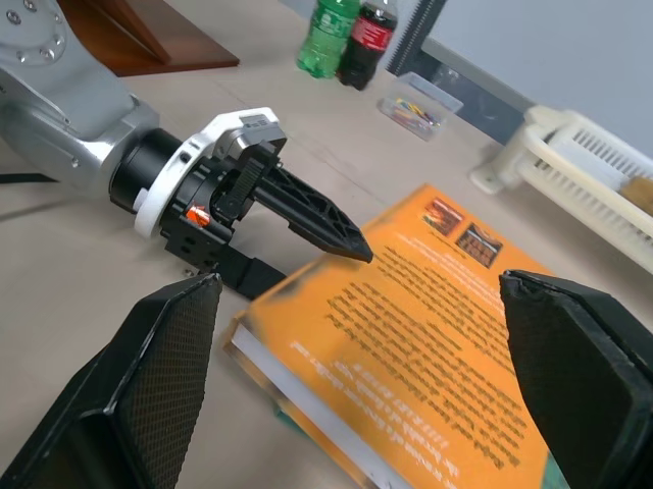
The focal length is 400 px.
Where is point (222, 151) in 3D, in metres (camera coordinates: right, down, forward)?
(-0.058, -0.054, 0.241)

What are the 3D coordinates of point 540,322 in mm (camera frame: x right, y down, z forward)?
(44, 16, 80)

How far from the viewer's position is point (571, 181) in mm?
429

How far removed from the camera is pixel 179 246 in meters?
0.234

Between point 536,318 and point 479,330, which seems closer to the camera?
point 536,318

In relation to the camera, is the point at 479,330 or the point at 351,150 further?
the point at 351,150

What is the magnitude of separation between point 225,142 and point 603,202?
0.396m

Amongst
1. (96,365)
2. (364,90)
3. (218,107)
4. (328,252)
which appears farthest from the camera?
(364,90)

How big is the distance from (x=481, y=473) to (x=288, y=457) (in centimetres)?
9.8

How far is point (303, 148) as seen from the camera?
0.435 meters

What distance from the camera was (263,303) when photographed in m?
0.208

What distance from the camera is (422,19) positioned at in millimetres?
796

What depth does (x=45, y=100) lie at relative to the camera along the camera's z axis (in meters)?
0.192

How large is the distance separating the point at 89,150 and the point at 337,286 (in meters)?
0.151

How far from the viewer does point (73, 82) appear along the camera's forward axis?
0.678ft

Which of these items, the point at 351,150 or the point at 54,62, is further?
the point at 351,150

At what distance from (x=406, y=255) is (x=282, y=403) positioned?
134 mm

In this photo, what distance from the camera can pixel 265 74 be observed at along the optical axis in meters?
0.520

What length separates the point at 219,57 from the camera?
488mm

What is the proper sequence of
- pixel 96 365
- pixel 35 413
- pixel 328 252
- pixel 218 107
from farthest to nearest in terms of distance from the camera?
pixel 218 107 → pixel 328 252 → pixel 35 413 → pixel 96 365

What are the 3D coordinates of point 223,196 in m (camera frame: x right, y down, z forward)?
(-0.054, -0.026, 0.227)

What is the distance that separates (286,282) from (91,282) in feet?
0.396

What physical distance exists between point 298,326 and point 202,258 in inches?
2.96
